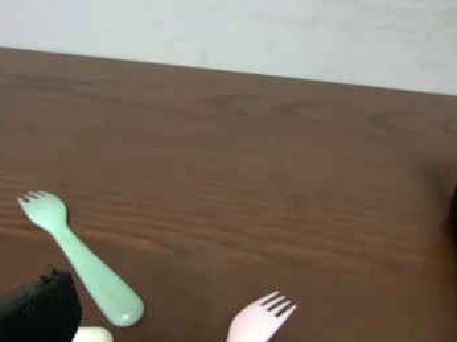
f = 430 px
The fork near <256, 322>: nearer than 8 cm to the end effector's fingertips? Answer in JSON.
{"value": false}
